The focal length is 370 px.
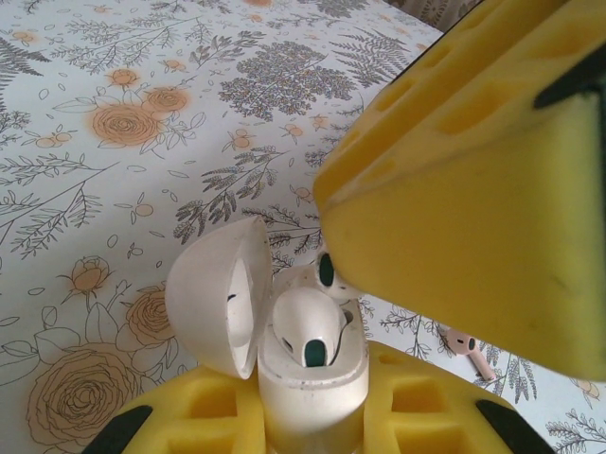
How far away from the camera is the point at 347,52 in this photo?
0.41 metres

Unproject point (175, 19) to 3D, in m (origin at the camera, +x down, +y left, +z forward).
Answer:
(-0.203, 0.127, 0.355)

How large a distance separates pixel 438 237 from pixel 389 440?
0.03m

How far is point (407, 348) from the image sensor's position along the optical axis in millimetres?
196

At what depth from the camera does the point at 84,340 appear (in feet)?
0.52

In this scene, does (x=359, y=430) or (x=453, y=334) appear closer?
(x=359, y=430)

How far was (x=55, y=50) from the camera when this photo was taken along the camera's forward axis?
0.910 ft

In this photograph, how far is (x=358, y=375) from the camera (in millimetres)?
61

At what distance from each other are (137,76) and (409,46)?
0.34 metres

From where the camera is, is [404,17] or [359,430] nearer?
[359,430]

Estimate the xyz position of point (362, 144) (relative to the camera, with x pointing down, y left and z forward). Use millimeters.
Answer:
(-16, -11, 71)

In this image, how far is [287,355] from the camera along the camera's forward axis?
0.06 metres

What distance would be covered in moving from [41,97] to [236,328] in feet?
0.86

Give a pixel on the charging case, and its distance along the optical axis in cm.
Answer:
(312,383), 5.8 cm

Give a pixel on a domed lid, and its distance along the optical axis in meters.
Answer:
[213,293], 0.060 meters

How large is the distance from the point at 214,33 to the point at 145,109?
0.14 metres

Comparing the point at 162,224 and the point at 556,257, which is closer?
the point at 556,257

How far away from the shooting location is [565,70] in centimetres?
3.6

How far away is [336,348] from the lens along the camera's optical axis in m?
0.07
